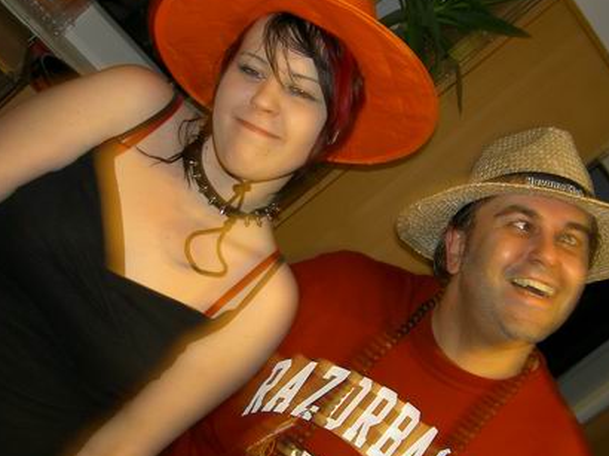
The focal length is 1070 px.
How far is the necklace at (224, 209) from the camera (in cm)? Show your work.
Opposite edges: (189, 150), (271, 218)
Real span ≈ 12.4 cm
Span in the image = √((271 − 189)² + (218 − 150)²) = 107 px
Distance = focal length × real span / span in the image = 1070 × 12.4 / 107 = 124.0 cm
